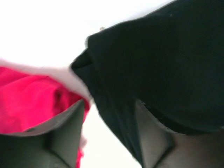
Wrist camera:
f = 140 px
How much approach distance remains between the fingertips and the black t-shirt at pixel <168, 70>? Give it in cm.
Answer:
Roughly 2.1 centimeters.
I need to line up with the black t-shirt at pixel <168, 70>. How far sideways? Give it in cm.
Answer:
6.1 centimeters to the right.
